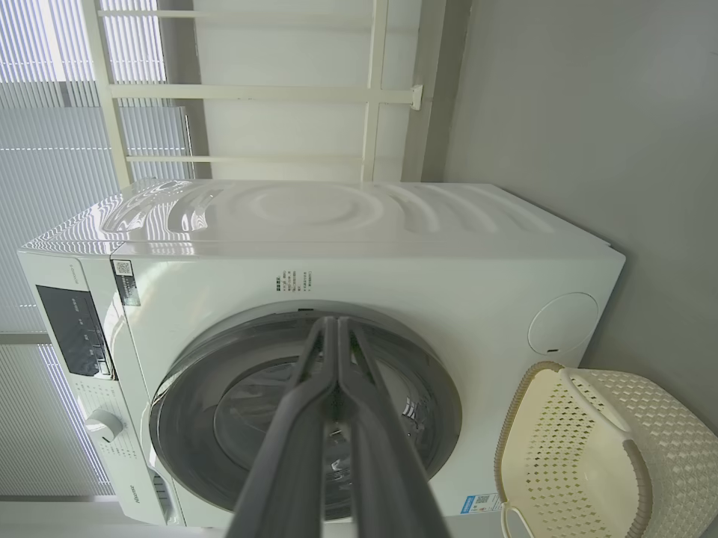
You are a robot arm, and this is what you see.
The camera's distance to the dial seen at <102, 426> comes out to 19.9 inches.
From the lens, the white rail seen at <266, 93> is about 38.0 inches away.
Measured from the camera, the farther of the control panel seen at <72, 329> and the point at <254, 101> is the point at <254, 101>.
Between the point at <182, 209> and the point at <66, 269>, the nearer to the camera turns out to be the point at <66, 269>.
